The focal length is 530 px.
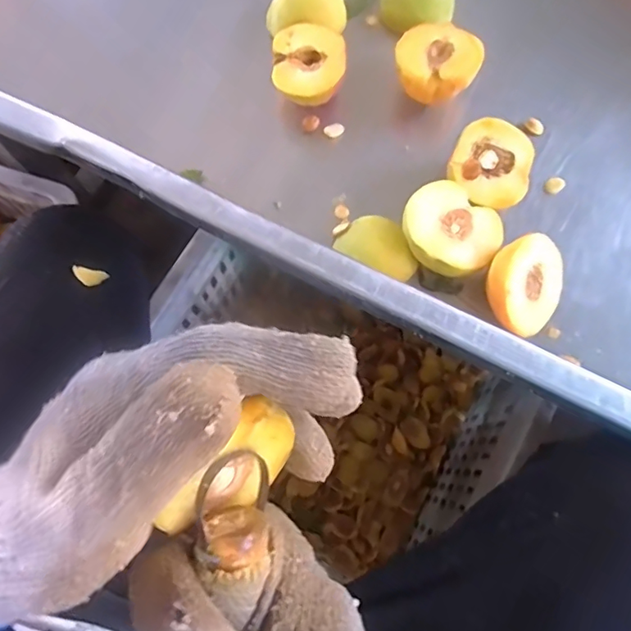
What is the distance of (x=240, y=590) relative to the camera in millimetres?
177

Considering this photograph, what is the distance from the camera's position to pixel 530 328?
34.9cm

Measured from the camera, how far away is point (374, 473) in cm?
65.3

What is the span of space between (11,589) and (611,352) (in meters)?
0.362

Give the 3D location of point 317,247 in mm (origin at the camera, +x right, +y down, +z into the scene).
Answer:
(1, -42, 329)

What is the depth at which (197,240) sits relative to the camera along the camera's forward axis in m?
0.513

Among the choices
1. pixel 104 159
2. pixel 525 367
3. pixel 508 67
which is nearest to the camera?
pixel 525 367

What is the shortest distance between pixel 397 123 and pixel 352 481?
42.2 centimetres

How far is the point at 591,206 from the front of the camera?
39.5cm

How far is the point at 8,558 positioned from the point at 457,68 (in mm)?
383

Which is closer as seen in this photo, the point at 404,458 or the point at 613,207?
the point at 613,207

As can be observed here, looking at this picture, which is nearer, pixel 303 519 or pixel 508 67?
pixel 508 67

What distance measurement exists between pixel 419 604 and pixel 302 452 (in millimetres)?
168

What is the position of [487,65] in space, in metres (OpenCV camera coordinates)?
(0.141, -0.205, 0.438)

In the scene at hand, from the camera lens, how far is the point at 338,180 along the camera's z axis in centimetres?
40.8

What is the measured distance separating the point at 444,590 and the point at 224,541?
0.625 ft

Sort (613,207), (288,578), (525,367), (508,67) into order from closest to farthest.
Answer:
(288,578)
(525,367)
(613,207)
(508,67)

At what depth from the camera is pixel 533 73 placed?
17.37 inches

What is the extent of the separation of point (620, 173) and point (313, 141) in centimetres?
23.6

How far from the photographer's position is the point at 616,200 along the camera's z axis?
1.305ft

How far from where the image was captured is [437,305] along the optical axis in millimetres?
321

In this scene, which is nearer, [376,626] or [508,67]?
[376,626]

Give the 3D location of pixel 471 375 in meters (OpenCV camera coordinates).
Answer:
(0.206, 0.079, 0.704)
